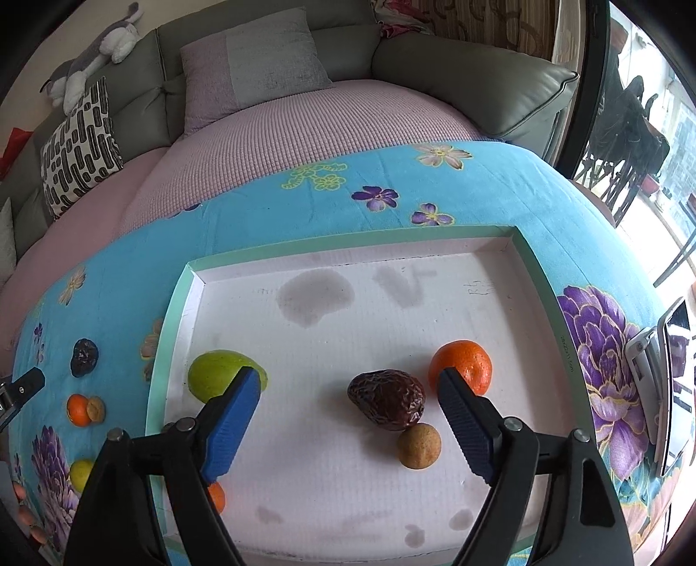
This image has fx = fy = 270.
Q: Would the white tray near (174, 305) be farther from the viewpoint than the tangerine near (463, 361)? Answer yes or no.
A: Yes.
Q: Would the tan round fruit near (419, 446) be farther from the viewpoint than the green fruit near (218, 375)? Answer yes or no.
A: No.
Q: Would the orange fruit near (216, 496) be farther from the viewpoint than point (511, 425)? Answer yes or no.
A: Yes.
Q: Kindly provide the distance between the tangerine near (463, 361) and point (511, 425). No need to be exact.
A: About 7 cm.
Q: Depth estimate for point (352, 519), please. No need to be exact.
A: About 12 cm.
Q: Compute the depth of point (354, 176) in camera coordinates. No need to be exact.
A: About 29 cm.
